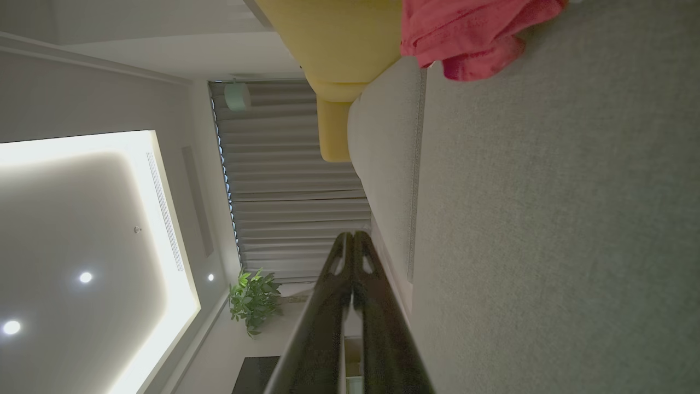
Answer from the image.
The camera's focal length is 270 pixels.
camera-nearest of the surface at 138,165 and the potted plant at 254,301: surface at 138,165
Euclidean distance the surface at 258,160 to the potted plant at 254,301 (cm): 183
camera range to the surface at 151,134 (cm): 256
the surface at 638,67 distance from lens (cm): 10
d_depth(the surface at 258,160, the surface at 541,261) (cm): 345
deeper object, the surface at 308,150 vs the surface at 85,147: surface at 308,150
